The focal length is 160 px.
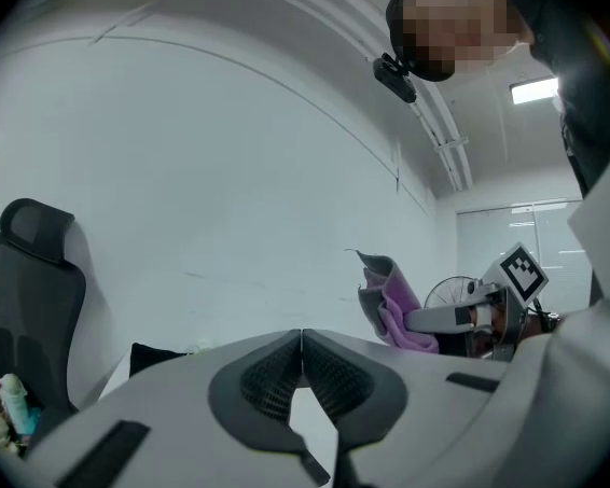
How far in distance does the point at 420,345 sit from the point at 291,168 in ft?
2.654

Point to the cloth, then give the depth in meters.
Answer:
(400, 309), 0.172 meters

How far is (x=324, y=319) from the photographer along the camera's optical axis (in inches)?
30.95

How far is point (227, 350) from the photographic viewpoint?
74 millimetres

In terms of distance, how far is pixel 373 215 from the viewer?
1087 millimetres

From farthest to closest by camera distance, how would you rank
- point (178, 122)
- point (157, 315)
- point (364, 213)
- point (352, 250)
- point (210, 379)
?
point (364, 213)
point (352, 250)
point (178, 122)
point (157, 315)
point (210, 379)

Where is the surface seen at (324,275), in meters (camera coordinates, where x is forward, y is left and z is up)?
(0.809, -0.101, -0.158)

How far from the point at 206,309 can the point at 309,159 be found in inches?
33.63

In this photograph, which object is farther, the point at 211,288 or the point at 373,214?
the point at 373,214

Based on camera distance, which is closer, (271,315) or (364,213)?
(271,315)

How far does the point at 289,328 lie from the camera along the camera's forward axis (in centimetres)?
67.7

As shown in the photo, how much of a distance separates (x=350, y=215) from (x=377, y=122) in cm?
120.5

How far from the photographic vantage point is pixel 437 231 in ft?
6.547

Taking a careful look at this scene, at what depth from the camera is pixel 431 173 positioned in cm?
214.0

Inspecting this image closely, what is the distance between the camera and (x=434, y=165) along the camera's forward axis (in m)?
1.934

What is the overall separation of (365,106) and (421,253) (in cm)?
162.4

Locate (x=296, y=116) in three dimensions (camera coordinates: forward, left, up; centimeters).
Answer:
(80.7, 4.1, 73.5)

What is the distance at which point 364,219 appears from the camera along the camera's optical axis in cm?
102.7
